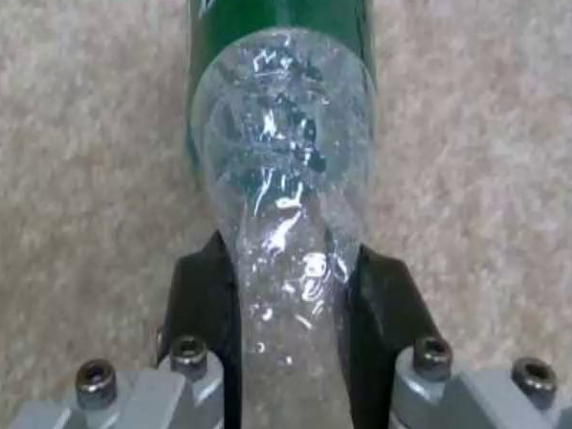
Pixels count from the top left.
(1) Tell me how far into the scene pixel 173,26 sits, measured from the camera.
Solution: ~183 mm.
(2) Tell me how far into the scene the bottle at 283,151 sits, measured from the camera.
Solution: ~109 mm.
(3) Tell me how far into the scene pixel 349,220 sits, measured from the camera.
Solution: ~111 mm.
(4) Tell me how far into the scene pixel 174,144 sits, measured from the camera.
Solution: ~162 mm.
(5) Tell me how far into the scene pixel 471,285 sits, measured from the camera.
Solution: ~178 mm.
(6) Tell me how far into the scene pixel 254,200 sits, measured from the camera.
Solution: ~107 mm.
